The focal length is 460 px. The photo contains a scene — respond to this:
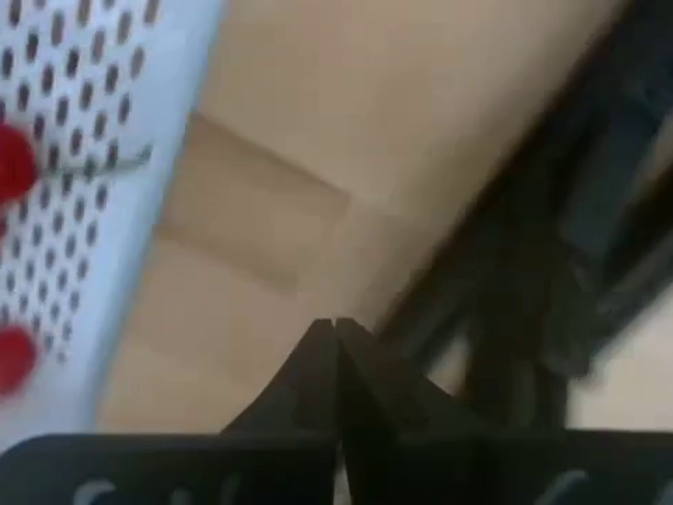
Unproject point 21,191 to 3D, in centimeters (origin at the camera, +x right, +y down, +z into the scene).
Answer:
(-10.0, -1.9, 13.4)

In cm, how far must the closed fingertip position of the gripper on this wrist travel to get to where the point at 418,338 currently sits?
7.2

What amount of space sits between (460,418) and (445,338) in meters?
0.115

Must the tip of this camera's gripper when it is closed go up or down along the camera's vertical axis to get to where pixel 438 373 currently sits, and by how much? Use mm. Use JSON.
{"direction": "down", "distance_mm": 30}

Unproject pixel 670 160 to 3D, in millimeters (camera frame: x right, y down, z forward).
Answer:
(108, -30, 158)

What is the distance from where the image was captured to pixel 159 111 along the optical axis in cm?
13.5

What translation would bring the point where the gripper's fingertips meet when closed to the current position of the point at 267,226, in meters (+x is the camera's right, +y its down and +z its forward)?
(-0.025, -0.029, 0.050)

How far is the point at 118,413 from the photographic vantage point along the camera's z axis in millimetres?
189

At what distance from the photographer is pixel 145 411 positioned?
19.1cm

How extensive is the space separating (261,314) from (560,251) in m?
0.106

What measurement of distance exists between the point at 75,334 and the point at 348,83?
134mm

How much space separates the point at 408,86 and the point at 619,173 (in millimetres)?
69

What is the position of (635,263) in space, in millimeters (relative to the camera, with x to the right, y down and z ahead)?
(102, 4, 166)

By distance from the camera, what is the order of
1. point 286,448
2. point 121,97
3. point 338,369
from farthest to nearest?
point 121,97 → point 338,369 → point 286,448

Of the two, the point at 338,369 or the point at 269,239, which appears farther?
the point at 269,239

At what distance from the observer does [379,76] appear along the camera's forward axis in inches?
5.63

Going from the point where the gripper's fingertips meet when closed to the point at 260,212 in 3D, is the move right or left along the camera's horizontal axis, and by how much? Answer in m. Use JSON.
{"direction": "left", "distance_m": 0.027}

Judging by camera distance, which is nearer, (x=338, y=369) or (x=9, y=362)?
(x=338, y=369)

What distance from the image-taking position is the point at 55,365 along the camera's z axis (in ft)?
0.550

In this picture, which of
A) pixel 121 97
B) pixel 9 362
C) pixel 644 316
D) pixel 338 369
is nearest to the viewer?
pixel 338 369

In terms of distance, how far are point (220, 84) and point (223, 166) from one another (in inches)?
1.00

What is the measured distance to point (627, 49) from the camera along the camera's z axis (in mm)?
142

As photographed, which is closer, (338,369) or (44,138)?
(338,369)

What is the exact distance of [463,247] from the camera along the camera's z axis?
0.166m

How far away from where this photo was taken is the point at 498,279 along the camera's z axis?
158mm

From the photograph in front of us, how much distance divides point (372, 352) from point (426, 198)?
0.091 m

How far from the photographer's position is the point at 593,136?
0.478 feet
